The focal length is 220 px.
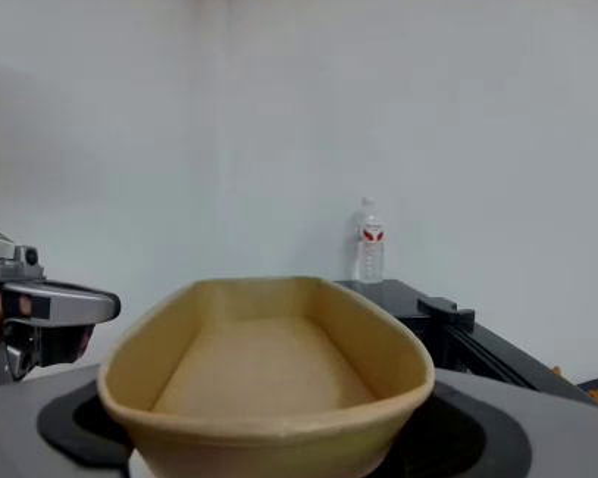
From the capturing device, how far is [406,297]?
0.393 metres

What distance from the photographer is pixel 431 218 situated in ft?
1.946

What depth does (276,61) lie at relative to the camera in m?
0.705

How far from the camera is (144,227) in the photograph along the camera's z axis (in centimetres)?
55.8

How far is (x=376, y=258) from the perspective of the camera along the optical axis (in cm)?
56.7

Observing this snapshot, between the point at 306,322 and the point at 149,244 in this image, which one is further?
the point at 149,244

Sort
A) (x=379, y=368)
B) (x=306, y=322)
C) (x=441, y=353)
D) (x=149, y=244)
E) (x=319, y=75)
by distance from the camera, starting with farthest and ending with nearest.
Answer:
(x=319, y=75), (x=149, y=244), (x=441, y=353), (x=306, y=322), (x=379, y=368)

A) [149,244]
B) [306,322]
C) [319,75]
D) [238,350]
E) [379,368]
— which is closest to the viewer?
[379,368]

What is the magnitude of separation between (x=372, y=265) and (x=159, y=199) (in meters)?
0.660

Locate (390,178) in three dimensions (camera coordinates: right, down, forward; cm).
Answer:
(26.3, -17.5, 62.3)

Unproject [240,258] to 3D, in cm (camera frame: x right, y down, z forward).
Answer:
(-19.7, 6.3, 72.4)

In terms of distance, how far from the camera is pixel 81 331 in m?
0.148

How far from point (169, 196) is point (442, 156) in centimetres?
84.6

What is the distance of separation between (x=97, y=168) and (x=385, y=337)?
26.82 inches

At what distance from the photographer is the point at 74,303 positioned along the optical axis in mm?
124

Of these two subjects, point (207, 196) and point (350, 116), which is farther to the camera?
point (207, 196)

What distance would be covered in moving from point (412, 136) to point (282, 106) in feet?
1.363

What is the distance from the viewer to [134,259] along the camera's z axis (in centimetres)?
51.5

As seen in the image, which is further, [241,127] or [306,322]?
[241,127]

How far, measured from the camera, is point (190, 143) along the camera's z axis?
76.3 cm

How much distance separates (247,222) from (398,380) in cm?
68.4

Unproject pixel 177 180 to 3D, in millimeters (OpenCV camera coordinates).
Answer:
(-416, -212, 695)

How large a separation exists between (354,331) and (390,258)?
0.552 m
